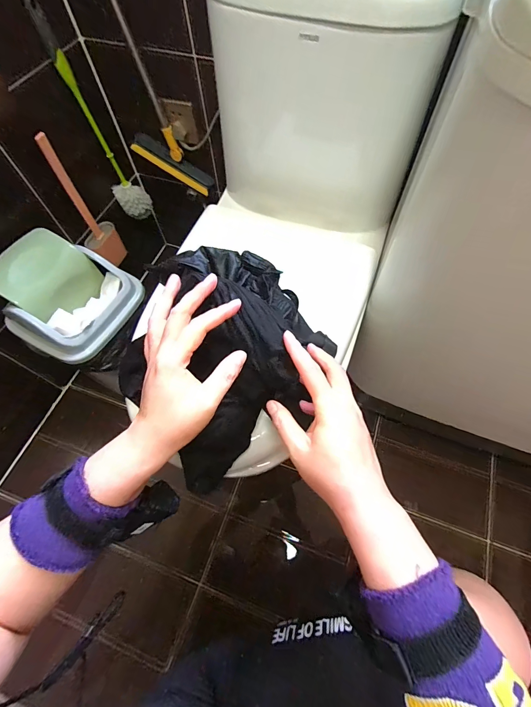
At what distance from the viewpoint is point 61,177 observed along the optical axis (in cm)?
65.5

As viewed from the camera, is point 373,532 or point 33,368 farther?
point 33,368

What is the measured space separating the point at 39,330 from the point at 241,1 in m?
0.628

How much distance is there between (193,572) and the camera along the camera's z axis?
29.10 inches

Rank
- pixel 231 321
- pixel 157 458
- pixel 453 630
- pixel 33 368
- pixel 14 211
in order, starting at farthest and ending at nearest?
1. pixel 33 368
2. pixel 14 211
3. pixel 231 321
4. pixel 157 458
5. pixel 453 630

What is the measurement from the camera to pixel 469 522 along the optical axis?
83.0cm

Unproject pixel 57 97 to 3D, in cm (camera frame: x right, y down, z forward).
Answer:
(-40.5, -50.2, 64.7)

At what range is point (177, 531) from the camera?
720mm

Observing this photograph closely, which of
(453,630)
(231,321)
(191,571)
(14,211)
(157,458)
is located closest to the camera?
(453,630)

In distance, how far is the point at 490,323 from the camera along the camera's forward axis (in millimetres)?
821

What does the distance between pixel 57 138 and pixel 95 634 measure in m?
0.879

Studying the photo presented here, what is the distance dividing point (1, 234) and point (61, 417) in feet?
1.824

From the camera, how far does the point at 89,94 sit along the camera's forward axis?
697 millimetres

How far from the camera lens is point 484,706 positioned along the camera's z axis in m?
0.186

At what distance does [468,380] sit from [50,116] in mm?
1153

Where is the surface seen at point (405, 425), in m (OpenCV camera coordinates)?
(0.433, 0.221, 0.991)

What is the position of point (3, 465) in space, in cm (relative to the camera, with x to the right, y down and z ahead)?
(-69.6, 29.8, 89.5)

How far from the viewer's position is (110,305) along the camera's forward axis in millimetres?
692

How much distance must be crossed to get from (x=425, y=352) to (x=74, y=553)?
0.926 m

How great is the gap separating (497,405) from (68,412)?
1.229 m

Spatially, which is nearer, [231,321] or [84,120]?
[231,321]

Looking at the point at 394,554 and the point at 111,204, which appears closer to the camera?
the point at 394,554

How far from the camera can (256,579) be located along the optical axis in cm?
99.5
